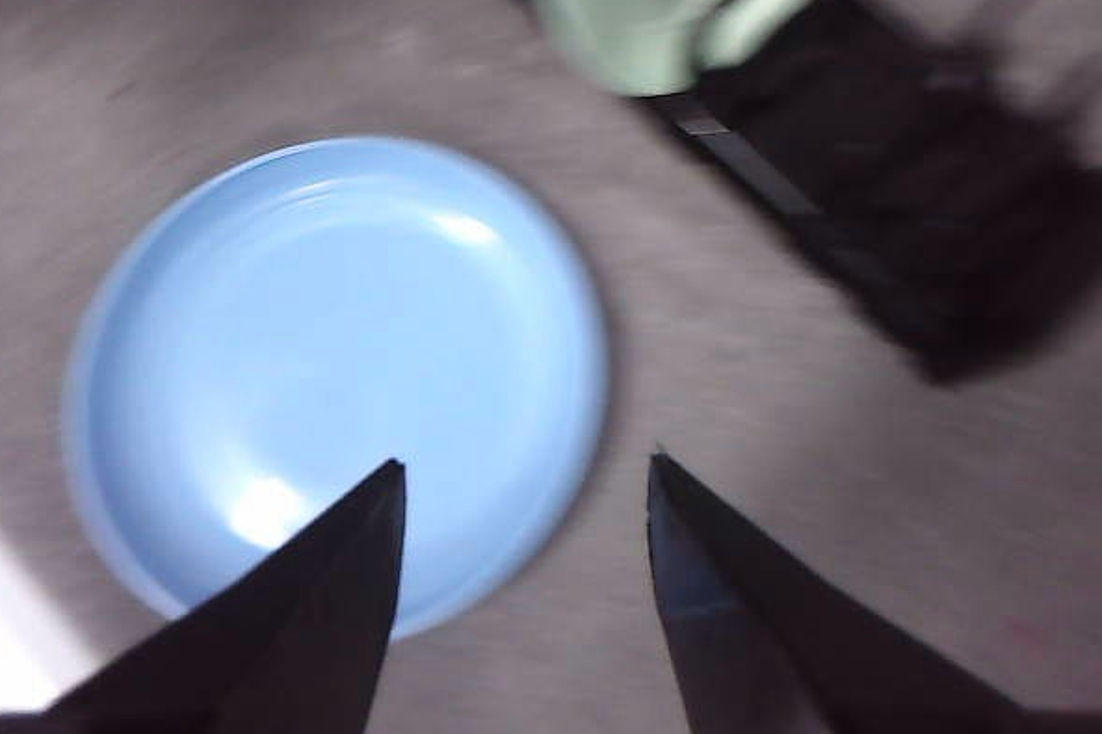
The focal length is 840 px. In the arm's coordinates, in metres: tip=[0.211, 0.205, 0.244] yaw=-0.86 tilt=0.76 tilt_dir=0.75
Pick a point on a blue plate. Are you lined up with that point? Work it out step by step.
Blue plate: at (355, 301)
Spot straight below the gripper: (538, 572)
Offset right in the picture: about -0.077 m
Offset up in the picture: about 0.106 m
Picture right, in the arm's axes = (cos(yaw), sin(yaw)) = (cos(-0.86), sin(-0.86)) = (0.652, -0.758)
Picture up, in the arm's axes = (-sin(yaw), cos(yaw)) = (0.758, 0.652)
Move = offset right * picture right + offset up * picture up = -0.077 * (0.652, -0.758) + 0.106 * (0.758, 0.652) = (0.030, 0.127) m
Goal = tip + move = (0.211, 0.205) + (0.030, 0.127) = (0.241, 0.332) m
Distance to move = sqrt(0.030^2 + 0.127^2) = 0.130 m
Lined up (within 0.02 m)? 0.130 >= 0.02, so no
